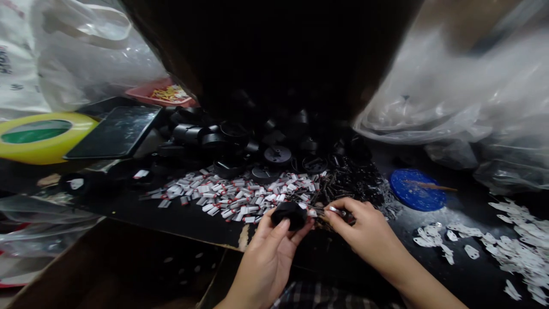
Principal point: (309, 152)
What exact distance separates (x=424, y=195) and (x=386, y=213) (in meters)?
0.108

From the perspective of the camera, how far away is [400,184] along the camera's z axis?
0.317 metres

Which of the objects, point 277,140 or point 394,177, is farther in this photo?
point 394,177

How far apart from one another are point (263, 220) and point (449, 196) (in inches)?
16.17

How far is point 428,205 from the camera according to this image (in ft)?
0.977

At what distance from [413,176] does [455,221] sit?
137 millimetres

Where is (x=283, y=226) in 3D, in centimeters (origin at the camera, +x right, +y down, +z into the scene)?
(-3.6, 13.3, 18.8)

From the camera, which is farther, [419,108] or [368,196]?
[419,108]

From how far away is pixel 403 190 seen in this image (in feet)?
1.013

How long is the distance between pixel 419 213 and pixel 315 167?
252 millimetres

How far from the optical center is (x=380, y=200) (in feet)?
0.927

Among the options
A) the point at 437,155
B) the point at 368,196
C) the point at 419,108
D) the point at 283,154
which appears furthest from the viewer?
the point at 437,155

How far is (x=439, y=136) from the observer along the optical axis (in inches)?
12.19

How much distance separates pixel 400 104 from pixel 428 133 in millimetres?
108

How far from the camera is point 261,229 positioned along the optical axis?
19.6 centimetres

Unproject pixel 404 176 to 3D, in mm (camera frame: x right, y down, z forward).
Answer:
(234, 76, 339)

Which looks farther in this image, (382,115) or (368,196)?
(382,115)

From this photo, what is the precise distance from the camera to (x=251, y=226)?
231 mm

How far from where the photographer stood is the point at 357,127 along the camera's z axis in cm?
35.1

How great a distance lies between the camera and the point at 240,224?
0.229 meters

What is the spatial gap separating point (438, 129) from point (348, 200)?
28.5 centimetres

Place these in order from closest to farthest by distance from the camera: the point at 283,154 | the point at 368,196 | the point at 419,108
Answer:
the point at 283,154
the point at 368,196
the point at 419,108

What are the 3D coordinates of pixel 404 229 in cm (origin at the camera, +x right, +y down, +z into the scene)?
(18.0, 19.4, 26.2)
